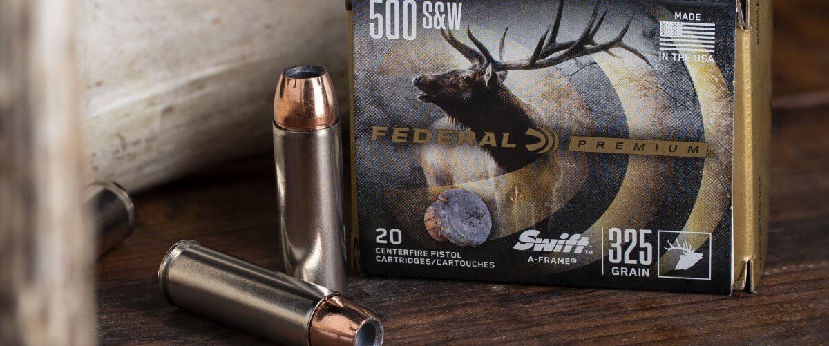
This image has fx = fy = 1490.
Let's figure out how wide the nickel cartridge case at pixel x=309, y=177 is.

Approximately 0.013 m.

